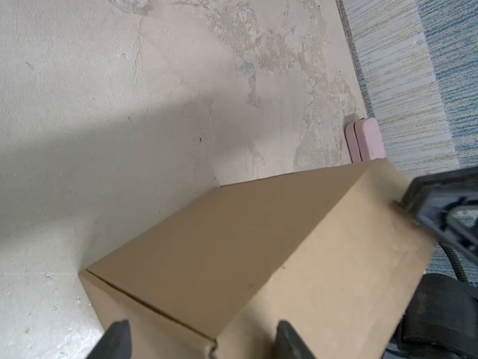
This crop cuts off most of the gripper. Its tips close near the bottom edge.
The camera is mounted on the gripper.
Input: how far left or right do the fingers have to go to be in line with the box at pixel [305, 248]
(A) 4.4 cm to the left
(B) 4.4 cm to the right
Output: (B)
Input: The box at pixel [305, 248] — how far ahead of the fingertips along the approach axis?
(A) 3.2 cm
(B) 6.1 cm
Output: (A)
